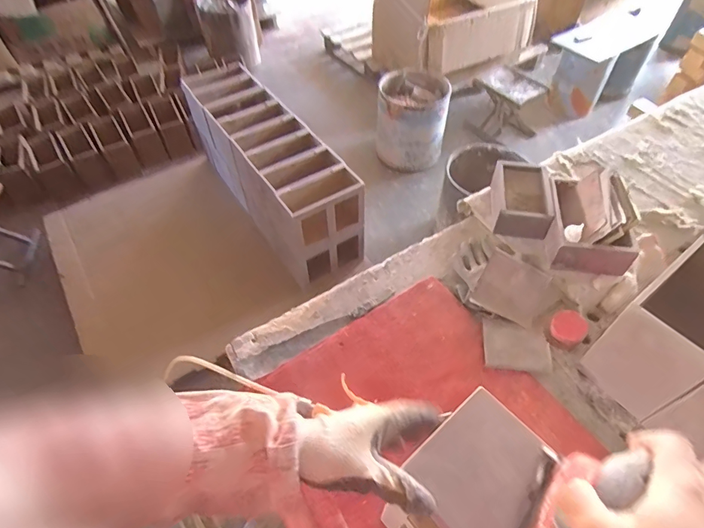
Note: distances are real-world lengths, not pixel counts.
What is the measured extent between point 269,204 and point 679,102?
1.362m

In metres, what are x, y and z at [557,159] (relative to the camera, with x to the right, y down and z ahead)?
(0.489, -0.248, 1.016)

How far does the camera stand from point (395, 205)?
6.779 ft

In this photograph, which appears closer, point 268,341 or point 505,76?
point 268,341

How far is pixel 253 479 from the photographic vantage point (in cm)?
37.1

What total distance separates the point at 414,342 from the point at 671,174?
759mm

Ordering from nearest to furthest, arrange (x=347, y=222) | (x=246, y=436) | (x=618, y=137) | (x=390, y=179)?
(x=246, y=436)
(x=618, y=137)
(x=347, y=222)
(x=390, y=179)

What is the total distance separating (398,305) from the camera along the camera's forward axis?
829mm

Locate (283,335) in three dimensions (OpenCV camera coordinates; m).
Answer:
(-0.128, 0.135, 0.808)

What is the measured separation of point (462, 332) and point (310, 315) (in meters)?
0.286

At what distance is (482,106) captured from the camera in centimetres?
263.6

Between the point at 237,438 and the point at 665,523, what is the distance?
299 millimetres

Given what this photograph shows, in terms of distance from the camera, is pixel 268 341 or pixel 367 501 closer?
pixel 367 501

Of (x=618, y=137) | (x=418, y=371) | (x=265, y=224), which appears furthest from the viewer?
(x=265, y=224)

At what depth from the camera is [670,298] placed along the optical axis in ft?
2.496

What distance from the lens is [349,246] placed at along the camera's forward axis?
1.605 meters

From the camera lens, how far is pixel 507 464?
1.313 ft

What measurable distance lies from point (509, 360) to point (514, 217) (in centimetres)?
27.8

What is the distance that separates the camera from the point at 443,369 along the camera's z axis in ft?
2.463

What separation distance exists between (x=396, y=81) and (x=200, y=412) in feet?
6.768

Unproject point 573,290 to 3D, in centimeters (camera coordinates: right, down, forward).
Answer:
(41.7, 5.0, 80.5)

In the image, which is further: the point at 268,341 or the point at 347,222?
the point at 347,222

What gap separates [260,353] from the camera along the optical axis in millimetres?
775
